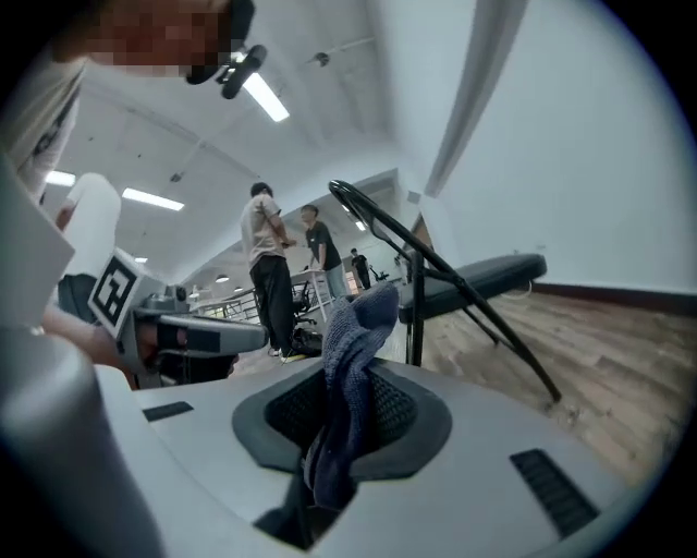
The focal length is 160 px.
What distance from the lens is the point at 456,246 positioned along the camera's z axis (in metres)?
2.069

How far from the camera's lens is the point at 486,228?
49.26 inches

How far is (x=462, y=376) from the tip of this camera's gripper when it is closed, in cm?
68.0

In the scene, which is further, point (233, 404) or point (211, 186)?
point (211, 186)

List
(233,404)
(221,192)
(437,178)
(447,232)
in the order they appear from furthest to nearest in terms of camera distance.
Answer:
(221,192)
(447,232)
(437,178)
(233,404)

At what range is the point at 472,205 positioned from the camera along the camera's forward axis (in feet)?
4.444

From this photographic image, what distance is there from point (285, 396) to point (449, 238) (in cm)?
270.6

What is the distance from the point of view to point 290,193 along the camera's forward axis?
302.4 centimetres

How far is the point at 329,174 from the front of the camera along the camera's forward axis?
280.2 centimetres

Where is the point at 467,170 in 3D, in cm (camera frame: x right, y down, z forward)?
(115.4, -100.5, 117.9)

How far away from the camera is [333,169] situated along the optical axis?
2780mm

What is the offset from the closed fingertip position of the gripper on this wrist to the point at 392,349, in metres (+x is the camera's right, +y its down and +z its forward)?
(0.303, 0.406, 0.862)

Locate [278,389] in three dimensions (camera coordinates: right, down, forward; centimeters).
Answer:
(-3.1, 5.1, 6.3)

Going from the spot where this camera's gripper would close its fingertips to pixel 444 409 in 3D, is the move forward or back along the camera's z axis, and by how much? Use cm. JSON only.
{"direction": "back", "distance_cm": 5.9}

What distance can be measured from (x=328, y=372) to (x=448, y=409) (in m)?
0.064

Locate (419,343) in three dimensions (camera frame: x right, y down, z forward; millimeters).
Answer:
(150, 136, 303)

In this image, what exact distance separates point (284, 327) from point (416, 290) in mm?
1244

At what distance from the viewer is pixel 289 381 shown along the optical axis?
0.231ft

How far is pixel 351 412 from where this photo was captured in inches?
3.22

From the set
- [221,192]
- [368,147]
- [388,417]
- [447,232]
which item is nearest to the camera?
[388,417]

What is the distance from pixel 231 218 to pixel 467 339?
4.732 metres

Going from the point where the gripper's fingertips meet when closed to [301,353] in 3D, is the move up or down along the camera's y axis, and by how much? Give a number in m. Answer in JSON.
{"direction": "down", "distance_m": 0.565}

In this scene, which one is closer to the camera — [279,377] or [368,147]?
[279,377]

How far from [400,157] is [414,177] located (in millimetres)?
507

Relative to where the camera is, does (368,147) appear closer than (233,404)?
No

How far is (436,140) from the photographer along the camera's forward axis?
48.21 inches

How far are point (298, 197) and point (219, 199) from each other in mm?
2444
